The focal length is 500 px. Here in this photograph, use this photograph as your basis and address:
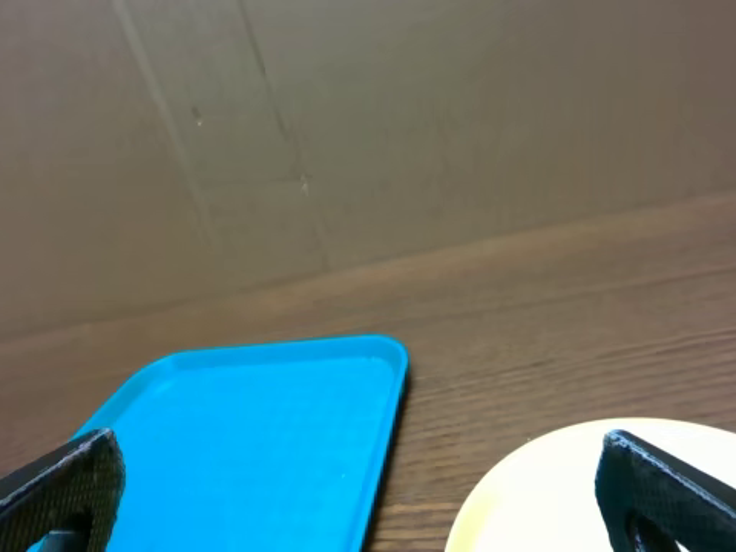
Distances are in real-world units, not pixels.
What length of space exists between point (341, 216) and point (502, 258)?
0.201 meters

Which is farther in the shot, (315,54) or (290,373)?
(315,54)

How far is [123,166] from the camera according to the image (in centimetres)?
62.9

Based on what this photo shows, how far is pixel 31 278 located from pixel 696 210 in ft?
2.867

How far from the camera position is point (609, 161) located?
1.808 feet

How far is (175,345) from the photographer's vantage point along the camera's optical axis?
1.914 feet

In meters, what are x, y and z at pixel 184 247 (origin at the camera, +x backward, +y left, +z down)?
(-0.670, 0.249, -0.039)

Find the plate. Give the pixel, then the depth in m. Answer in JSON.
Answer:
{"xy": [561, 491], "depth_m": 0.267}

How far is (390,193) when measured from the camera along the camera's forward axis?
0.599 meters

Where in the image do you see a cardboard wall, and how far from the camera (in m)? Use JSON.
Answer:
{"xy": [330, 140], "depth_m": 0.580}

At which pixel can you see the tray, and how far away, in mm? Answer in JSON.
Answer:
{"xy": [255, 436], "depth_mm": 392}

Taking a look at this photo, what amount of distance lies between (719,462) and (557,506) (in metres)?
0.082

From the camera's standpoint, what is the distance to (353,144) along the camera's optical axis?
0.580m

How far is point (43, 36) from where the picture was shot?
1.863ft

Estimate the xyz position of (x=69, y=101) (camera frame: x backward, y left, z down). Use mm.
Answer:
(-600, 368, -215)

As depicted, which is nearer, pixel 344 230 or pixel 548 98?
pixel 548 98

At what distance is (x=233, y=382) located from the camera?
0.472 metres

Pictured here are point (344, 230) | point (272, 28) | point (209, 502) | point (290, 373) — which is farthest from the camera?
point (344, 230)

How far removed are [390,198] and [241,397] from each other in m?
0.293

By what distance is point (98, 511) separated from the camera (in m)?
0.086
